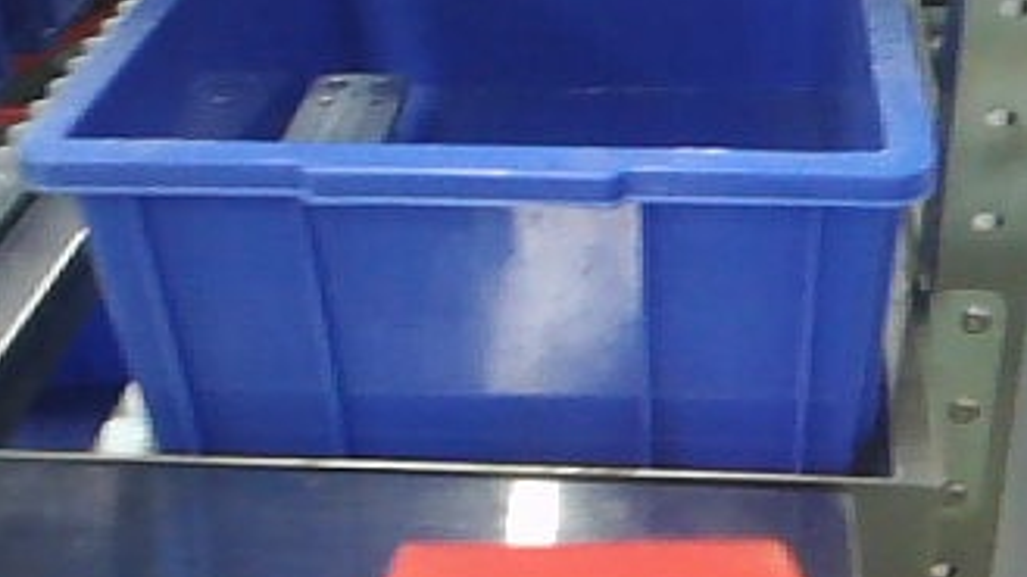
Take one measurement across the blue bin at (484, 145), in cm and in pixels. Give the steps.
Real span ≈ 34.9 cm
Edge pixels: (26, 145), (931, 145)
Span in pixels = 931 − 26 = 905 px
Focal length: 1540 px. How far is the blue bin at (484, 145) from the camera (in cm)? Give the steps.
Depth = focal length × real span / span in pixels = 1540 × 34.9 / 905 = 59.4 cm
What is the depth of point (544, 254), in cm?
60.9
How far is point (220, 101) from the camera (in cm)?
77.8
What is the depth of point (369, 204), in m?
0.597
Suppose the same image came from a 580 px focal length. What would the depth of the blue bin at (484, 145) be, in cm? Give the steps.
Depth = focal length × real span / span in pixels = 580 × 34.9 / 905 = 22.4 cm
